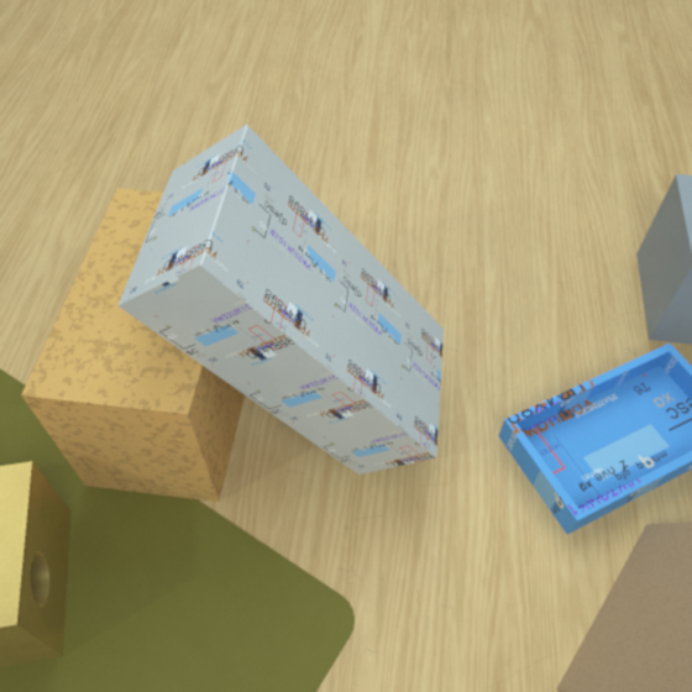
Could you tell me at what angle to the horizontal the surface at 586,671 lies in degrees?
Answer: About 61 degrees.
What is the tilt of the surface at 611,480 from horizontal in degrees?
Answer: About 0 degrees.
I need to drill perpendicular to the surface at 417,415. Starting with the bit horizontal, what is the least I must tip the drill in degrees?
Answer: About 38 degrees.
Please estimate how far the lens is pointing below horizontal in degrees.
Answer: About 54 degrees.
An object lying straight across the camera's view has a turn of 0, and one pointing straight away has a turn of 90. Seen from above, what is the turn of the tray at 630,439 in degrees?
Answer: About 26 degrees.
